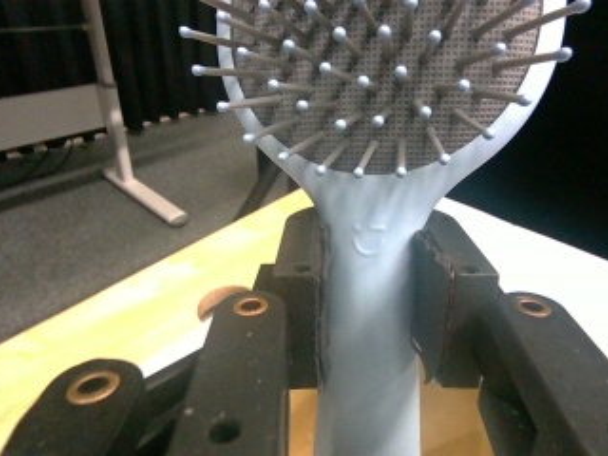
The distance from the camera to the pale blue hairbrush located at (x=373, y=285) is 9 cm.
Between pixel (x=192, y=183) and pixel (x=475, y=164), the nearer to the camera turns out to be pixel (x=475, y=164).
Pixel (x=217, y=299) has a depth from the camera of 31 cm.
The extra depth of pixel (x=301, y=436) over pixel (x=382, y=149) is 9 cm.
The distance of the pale blue hairbrush located at (x=373, y=285) from pixel (x=301, y=436) is about 11 cm.
The 3D distance between pixel (x=303, y=380) and pixel (x=475, y=164) comes to 6 cm.
The direct distance between pixel (x=382, y=149) and pixel (x=192, y=183) works out to 174 cm.
Pixel (x=303, y=380) is at a depth of 8 cm.
